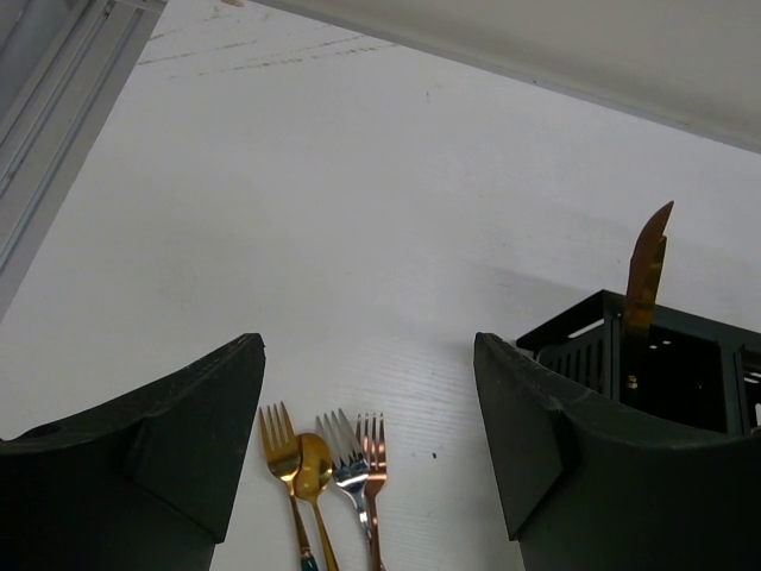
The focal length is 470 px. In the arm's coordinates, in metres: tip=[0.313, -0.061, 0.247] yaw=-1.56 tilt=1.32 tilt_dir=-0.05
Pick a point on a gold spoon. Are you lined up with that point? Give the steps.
Gold spoon: at (315, 470)
Where the gripper would land if lowered vertically: (314, 434)
Offset right in the image ≈ 0.002 m
Offset up in the image ≈ -0.026 m
Image right, in the arm's axes = (cos(yaw), sin(yaw)) = (cos(-1.56), sin(-1.56)) = (0.011, -1.000)
Image up, in the arm's axes = (-sin(yaw), cos(yaw)) = (1.000, 0.011)
Move = offset right * image right + offset up * image up = 0.002 * (0.011, -1.000) + (-0.026) * (1.000, 0.011) = (-0.026, -0.002) m
Target = tip + move = (0.313, -0.061) + (-0.026, -0.002) = (0.287, -0.063) m
Distance to move = sqrt((-0.026)^2 + (-0.002)^2) = 0.026 m
Lined up (within 0.02 m)? 0.026 >= 0.02, so no
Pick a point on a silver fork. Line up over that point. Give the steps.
Silver fork: at (350, 463)
Where the gripper would land if lowered vertically: (314, 434)
Offset right in the image ≈ 0.027 m
Offset up in the image ≈ -0.021 m
Image right, in the arm's axes = (cos(yaw), sin(yaw)) = (cos(-1.56), sin(-1.56)) = (0.011, -1.000)
Image up, in the arm's axes = (-sin(yaw), cos(yaw)) = (1.000, 0.011)
Move = offset right * image right + offset up * image up = 0.027 * (0.011, -1.000) + (-0.021) * (1.000, 0.011) = (-0.021, -0.027) m
Target = tip + move = (0.313, -0.061) + (-0.021, -0.027) = (0.292, -0.088) m
Distance to move = sqrt((-0.021)^2 + (-0.027)^2) = 0.034 m
Lined up already (within 0.02 m)? 0.034 >= 0.02, so no
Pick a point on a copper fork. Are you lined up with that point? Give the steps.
Copper fork: at (371, 437)
Where the gripper would land if lowered vertically: (314, 434)
Offset right in the image ≈ 0.044 m
Offset up in the image ≈ -0.001 m
Image right, in the arm's axes = (cos(yaw), sin(yaw)) = (cos(-1.56), sin(-1.56)) = (0.011, -1.000)
Image up, in the arm's axes = (-sin(yaw), cos(yaw)) = (1.000, 0.011)
Move = offset right * image right + offset up * image up = 0.044 * (0.011, -1.000) + (-0.001) * (1.000, 0.011) = (-0.001, -0.044) m
Target = tip + move = (0.313, -0.061) + (-0.001, -0.044) = (0.312, -0.105) m
Distance to move = sqrt((-0.001)^2 + (-0.044)^2) = 0.044 m
Lined up (within 0.02 m)? 0.044 >= 0.02, so no
